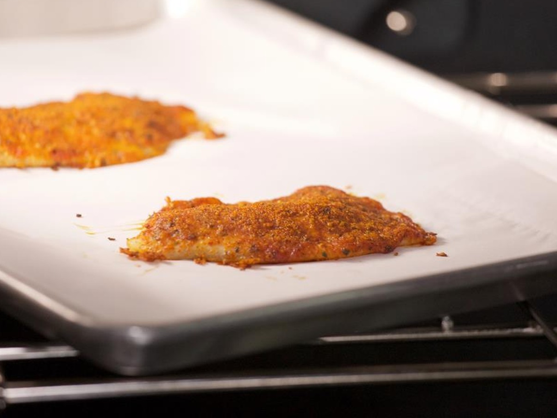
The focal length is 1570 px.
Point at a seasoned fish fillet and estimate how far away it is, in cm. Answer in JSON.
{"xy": [274, 230], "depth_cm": 83.1}
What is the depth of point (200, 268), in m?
0.800
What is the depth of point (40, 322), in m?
0.722
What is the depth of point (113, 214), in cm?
87.9
